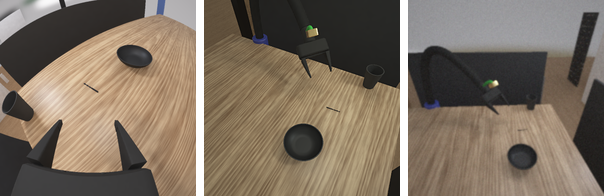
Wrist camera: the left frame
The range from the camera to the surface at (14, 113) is 18.3 cm.
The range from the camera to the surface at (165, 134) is 19.1 cm.
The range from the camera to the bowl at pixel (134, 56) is 33.1 cm.
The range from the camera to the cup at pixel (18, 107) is 18.7 cm.
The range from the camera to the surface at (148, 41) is 39.4 cm.
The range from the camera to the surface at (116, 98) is 25.7 cm.
